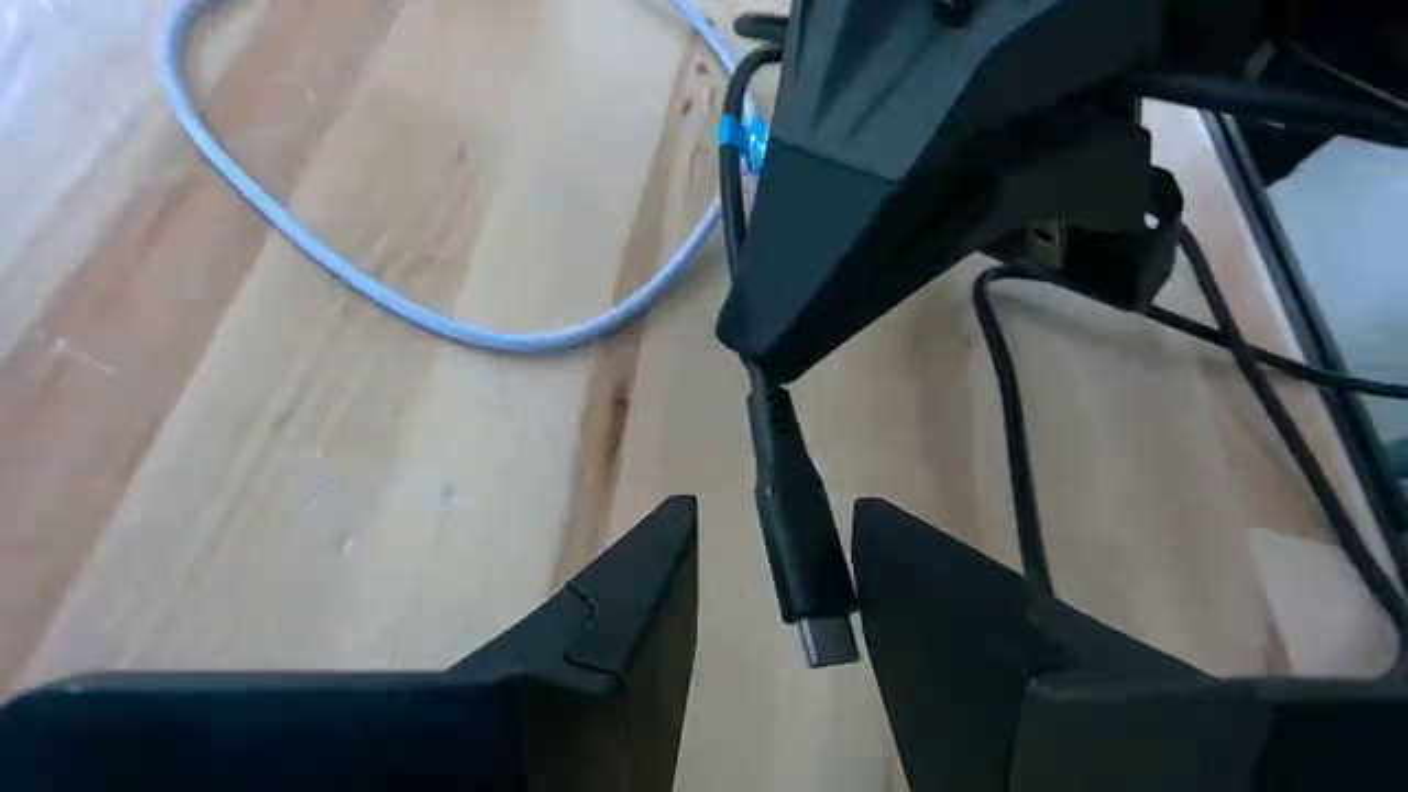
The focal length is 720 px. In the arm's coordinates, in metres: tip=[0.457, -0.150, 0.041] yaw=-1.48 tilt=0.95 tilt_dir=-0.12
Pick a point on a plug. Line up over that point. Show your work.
Plug: pixel (826, 639)
Where the gripper would land: (775, 527)
Offset right in the picture ≈ 0.004 m
Offset up in the picture ≈ -0.018 m
Picture right, in the arm's axes = (cos(yaw), sin(yaw)) = (cos(-1.48), sin(-1.48)) = (0.091, -0.996)
Picture up, in the arm's axes = (-sin(yaw), cos(yaw)) = (0.996, 0.091)
Move = offset right × picture right + offset up × picture up = 0.004 × (0.091, -0.996) + (-0.018) × (0.996, 0.091) = (-0.018, -0.006) m
New position = tip + move = (0.457, -0.150) + (-0.018, -0.006) = (0.439, -0.156) m
Distance to move = √((-0.018)² + (-0.006)²) = 0.019 m
Lined up before moving (within 0.02 m)? 0.019 < 0.02, so yes
